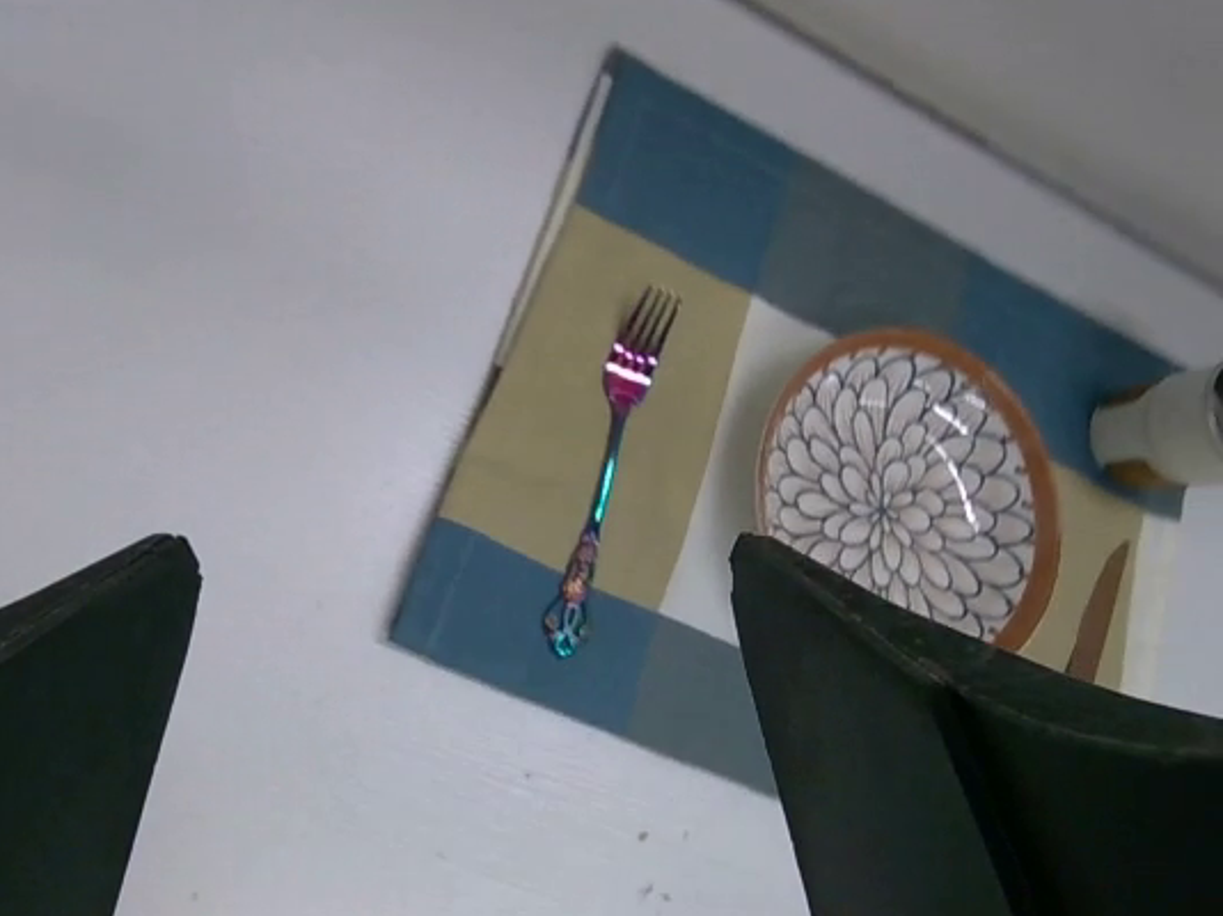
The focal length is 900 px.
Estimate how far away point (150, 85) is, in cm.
45.1
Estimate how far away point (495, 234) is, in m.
0.489
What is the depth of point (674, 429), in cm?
49.6
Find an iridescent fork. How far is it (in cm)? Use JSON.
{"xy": [635, 353], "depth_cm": 49.5}
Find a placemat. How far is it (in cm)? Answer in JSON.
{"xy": [690, 202], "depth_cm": 52.4}
